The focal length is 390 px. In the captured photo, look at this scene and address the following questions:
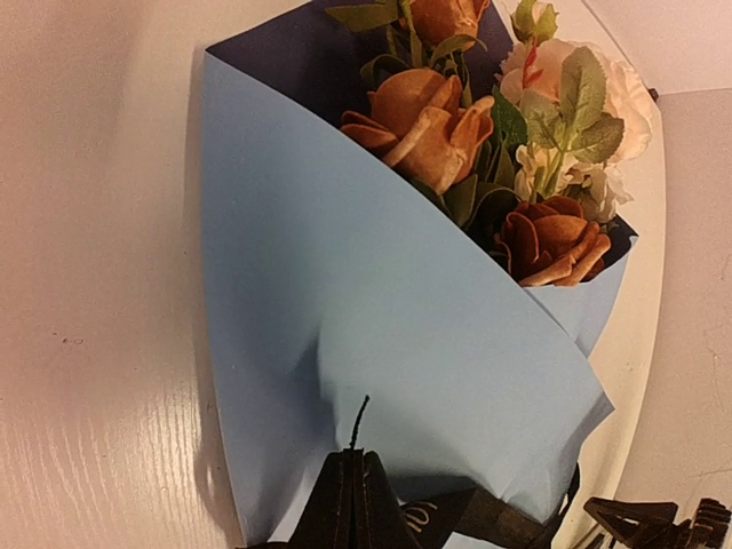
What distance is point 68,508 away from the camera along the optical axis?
0.100 m

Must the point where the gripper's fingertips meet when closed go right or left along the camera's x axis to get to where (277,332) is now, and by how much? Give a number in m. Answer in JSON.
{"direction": "left", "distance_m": 0.027}

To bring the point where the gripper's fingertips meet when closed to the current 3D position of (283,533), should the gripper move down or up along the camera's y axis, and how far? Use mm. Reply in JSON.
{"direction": "down", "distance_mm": 61}

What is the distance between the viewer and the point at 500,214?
138 millimetres

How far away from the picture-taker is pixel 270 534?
0.448 feet

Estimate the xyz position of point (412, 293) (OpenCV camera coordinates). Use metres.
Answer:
(0.020, 0.009, 0.137)

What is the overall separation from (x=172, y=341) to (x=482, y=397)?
131mm

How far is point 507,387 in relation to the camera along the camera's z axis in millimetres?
169

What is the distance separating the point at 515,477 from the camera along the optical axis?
0.189 m

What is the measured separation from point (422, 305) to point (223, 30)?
13.0 cm

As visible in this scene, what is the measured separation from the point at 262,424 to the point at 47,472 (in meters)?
0.088

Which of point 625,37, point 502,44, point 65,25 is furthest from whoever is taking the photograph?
point 625,37

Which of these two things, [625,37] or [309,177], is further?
[625,37]

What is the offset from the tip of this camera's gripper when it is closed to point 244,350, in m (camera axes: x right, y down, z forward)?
(-0.039, -0.023, 0.035)

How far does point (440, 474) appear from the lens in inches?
6.42

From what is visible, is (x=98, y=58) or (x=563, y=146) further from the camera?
(x=563, y=146)

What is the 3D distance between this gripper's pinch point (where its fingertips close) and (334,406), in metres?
0.045

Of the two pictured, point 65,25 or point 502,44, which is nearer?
point 65,25

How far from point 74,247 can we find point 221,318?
5.6 cm

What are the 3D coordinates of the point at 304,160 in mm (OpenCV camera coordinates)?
(-17, -35, 123)

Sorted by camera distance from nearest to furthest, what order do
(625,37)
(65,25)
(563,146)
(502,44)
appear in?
(65,25)
(563,146)
(502,44)
(625,37)

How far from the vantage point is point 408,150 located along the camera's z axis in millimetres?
104

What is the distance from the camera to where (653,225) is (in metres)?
0.444

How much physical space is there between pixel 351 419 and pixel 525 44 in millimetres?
197

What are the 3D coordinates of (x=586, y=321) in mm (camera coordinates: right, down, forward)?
(135, 32, 201)

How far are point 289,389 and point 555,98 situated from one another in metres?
0.168

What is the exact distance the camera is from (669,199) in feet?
1.636
